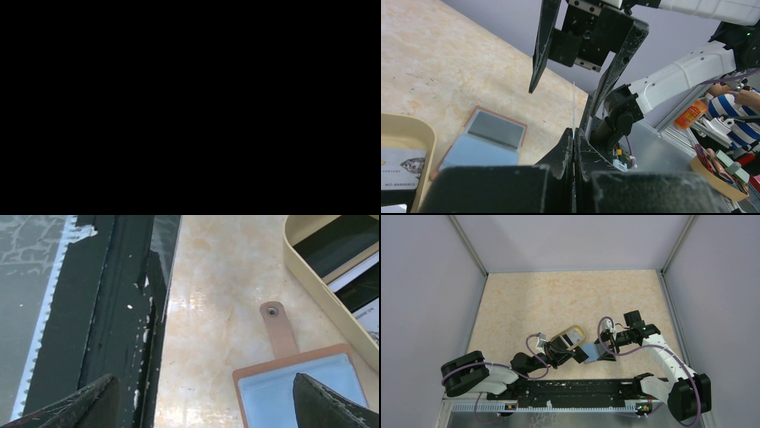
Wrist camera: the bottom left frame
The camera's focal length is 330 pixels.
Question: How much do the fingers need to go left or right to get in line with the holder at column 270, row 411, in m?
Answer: It's 0.050 m right.

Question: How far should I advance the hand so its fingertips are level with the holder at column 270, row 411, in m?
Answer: 0.048 m in the pointing direction.

